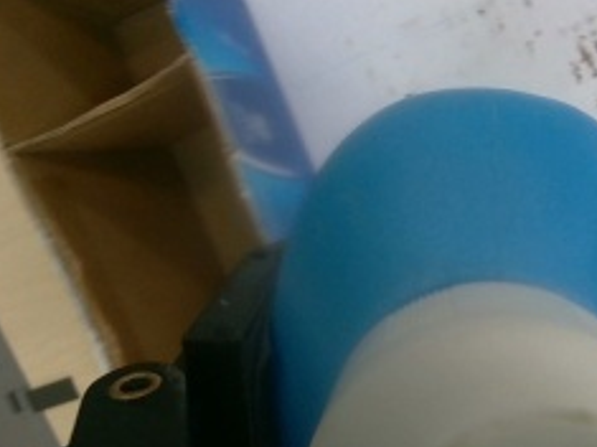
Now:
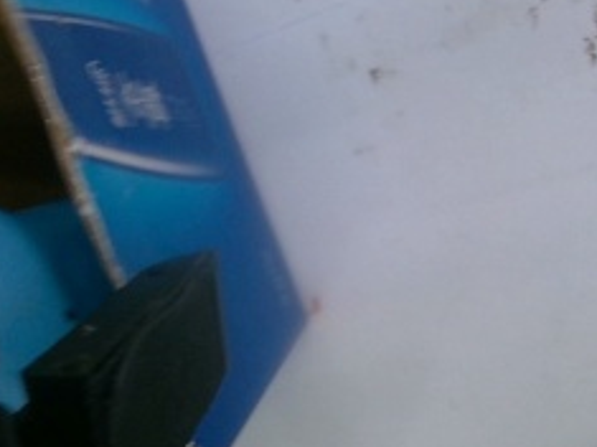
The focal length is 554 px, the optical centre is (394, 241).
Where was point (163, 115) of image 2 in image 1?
[269, 134]
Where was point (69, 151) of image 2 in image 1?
[234, 158]
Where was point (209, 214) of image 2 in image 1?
[298, 204]
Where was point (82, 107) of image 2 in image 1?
[234, 131]
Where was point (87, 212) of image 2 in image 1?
[246, 195]
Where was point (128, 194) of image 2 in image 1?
[260, 185]
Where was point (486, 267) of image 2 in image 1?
hidden
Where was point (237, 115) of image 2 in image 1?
[306, 133]
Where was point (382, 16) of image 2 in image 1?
[414, 54]
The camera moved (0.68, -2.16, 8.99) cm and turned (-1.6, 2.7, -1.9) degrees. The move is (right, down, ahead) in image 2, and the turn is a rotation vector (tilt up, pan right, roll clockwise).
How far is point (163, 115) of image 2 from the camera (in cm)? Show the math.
In image 1: (269, 134)
Lens distortion: small
Corrected for the turn = (269, 134) rotated by (1.6, -2.7, 1.9) degrees = (244, 112)
Parallax in x = 244 - 163 = 81 px
Pixels from centre = 244 - 394 = -150 px
Depth = (focal length * move right - pixels from centre * move ahead) / parallax = (554 * 0.68 - (-150) * 8.99) / 81 = (376.72 - (-1348.5)) / 81 = 1725.22 / 81 = 21.3 cm
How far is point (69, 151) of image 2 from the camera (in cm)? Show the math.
In image 1: (234, 158)
Lens distortion: small
Corrected for the turn = (234, 158) rotated by (1.6, -2.7, 1.9) degrees = (208, 135)
Parallax in x = 208 - 69 = 139 px
Pixels from centre = 208 - 394 = -186 px
Depth = (focal length * move right - pixels from centre * move ahead) / parallax = (554 * 0.68 - (-186) * 8.99) / 139 = (376.72 - (-1672.14)) / 139 = 2048.86 / 139 = 14.7 cm
